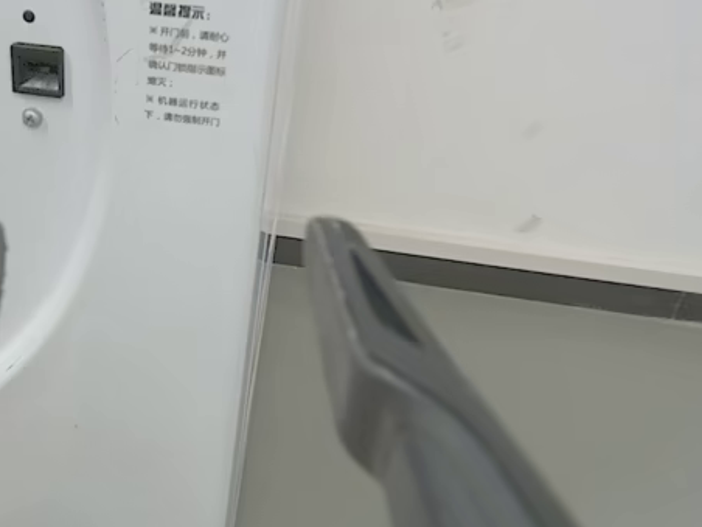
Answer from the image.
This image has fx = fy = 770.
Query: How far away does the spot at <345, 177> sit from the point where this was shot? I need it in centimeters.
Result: That's 97.7 centimeters.
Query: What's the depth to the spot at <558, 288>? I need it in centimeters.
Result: I'd estimate 104.4 centimeters.
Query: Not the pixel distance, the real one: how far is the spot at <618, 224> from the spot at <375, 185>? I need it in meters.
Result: Looks like 0.281 meters.
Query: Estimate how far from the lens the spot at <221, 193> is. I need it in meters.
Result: It's roughly 0.301 meters from the lens.
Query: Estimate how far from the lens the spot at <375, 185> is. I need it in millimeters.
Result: Roughly 983 millimeters.
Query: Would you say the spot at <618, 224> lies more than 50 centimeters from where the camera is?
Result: yes
